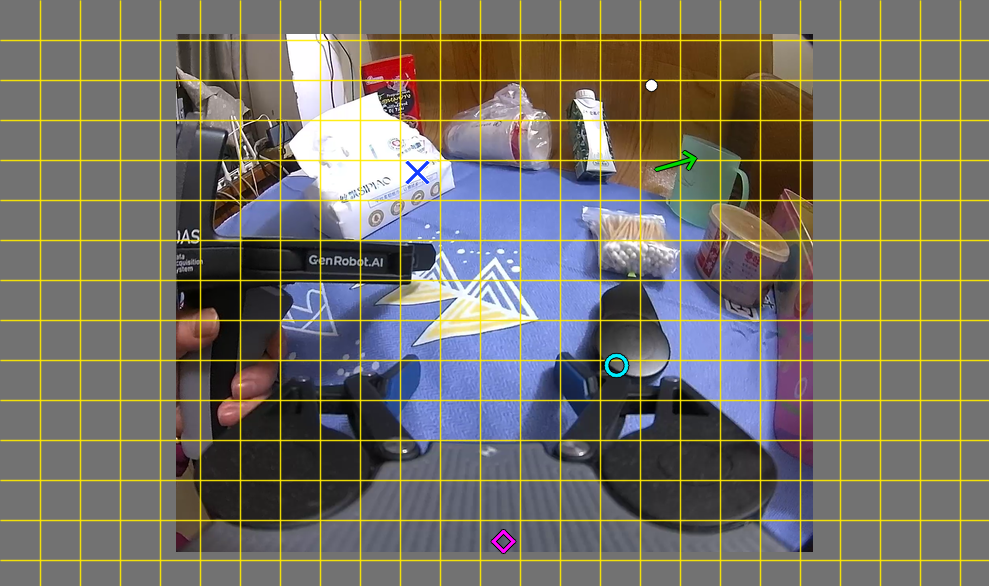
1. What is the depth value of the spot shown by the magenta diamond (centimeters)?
3.3
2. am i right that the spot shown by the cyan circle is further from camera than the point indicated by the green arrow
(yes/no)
no
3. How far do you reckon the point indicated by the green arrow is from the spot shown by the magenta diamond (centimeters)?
36.7
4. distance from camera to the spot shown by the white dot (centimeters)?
29.3
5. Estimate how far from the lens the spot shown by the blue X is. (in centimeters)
28.4
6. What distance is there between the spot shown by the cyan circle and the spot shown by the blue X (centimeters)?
25.6
